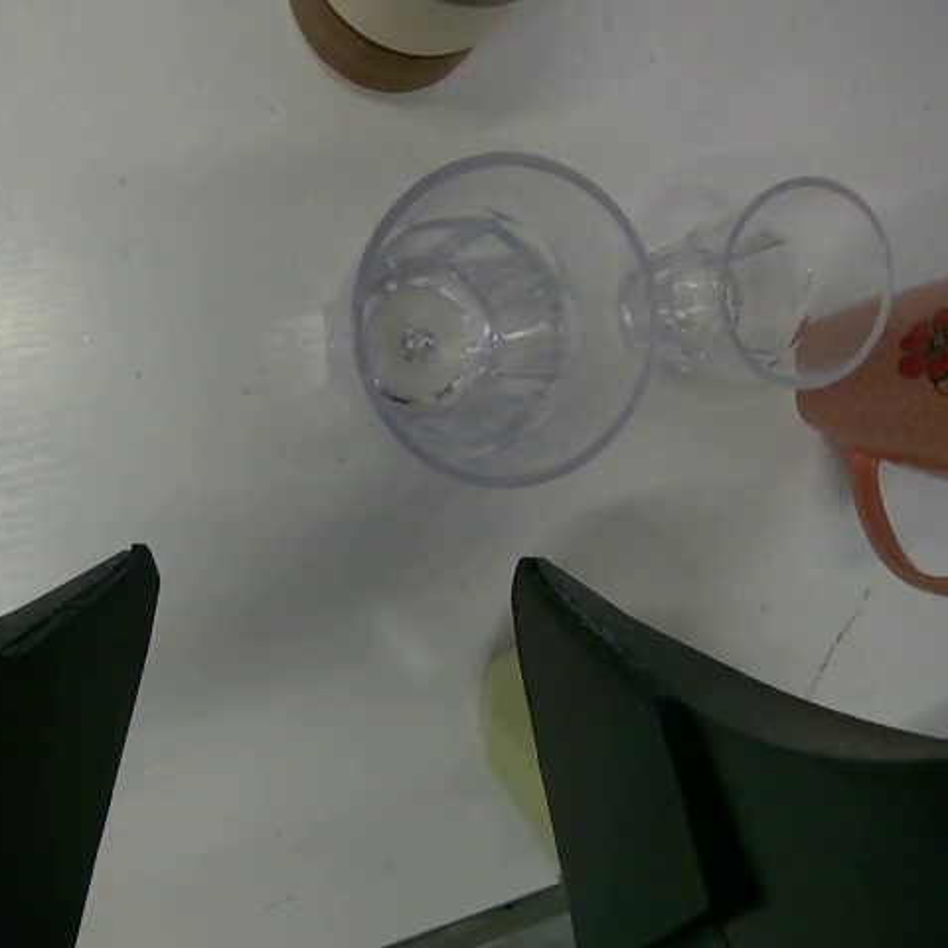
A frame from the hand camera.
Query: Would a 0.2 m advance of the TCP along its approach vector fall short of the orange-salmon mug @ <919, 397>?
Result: No
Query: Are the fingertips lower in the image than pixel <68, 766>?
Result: No
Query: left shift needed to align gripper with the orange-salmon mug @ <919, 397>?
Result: No
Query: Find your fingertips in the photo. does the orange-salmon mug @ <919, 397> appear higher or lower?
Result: Higher
